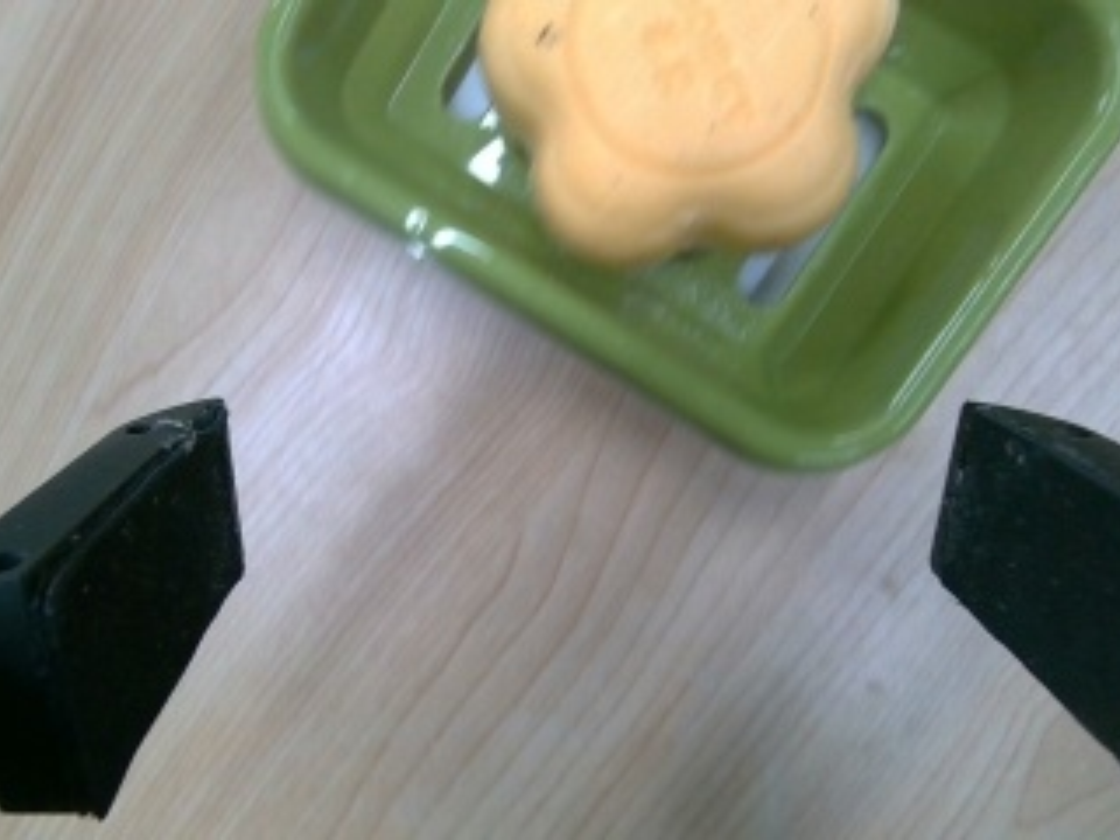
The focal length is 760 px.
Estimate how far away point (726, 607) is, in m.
0.167
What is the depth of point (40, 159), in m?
0.168
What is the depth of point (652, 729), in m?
0.173
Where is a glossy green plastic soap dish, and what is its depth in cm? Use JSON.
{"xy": [974, 292], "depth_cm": 12.1}
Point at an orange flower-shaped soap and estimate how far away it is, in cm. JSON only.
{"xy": [684, 113], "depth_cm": 11.0}
